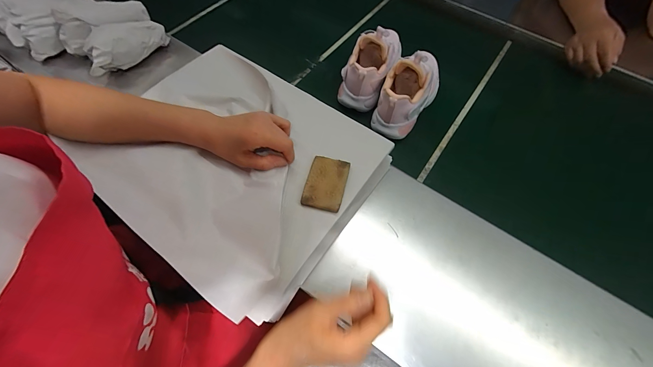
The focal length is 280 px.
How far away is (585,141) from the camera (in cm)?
69.7

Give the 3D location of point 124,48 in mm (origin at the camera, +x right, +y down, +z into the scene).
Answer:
(-361, -242, 508)

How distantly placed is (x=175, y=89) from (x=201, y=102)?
4.2cm

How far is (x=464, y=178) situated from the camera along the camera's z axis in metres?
0.96

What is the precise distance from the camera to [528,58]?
671 millimetres

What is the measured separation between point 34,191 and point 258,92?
0.944 ft

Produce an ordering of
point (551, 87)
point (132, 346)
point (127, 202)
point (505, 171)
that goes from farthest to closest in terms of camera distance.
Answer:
1. point (505, 171)
2. point (551, 87)
3. point (127, 202)
4. point (132, 346)

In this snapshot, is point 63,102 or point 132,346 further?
point 63,102

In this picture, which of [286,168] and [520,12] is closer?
[286,168]

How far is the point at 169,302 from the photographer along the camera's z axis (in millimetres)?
352

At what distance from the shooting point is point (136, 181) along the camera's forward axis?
34.9cm

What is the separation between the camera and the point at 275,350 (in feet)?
0.89

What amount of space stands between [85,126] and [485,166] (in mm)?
972

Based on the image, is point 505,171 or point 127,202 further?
point 505,171

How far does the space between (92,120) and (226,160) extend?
0.565 ft

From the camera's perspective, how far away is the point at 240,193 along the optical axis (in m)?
0.36

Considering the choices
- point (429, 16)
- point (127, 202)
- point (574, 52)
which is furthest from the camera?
point (429, 16)

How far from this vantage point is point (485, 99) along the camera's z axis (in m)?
0.81

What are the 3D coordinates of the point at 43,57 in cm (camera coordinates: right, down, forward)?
(-52.9, -23.5, 53.0)

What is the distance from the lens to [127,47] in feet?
1.68

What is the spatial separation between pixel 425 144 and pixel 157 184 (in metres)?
0.80

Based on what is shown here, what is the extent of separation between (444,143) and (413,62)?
15.3 centimetres

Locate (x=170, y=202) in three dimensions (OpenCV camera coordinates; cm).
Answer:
(-18.7, 2.3, 34.1)
